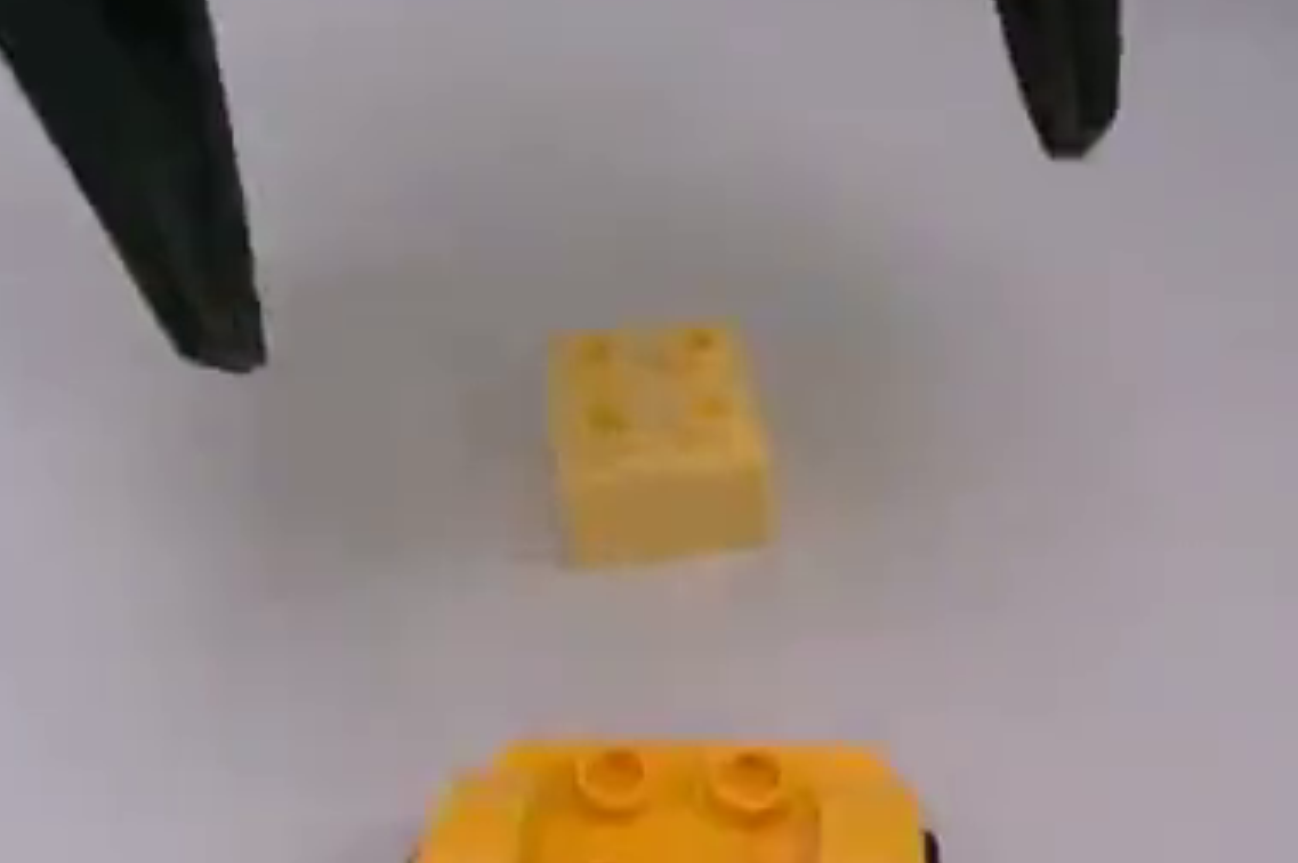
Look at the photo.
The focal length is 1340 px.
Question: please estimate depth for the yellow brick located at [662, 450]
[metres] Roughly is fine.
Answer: 0.20 metres

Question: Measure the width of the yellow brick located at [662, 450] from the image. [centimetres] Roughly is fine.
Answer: 3 centimetres

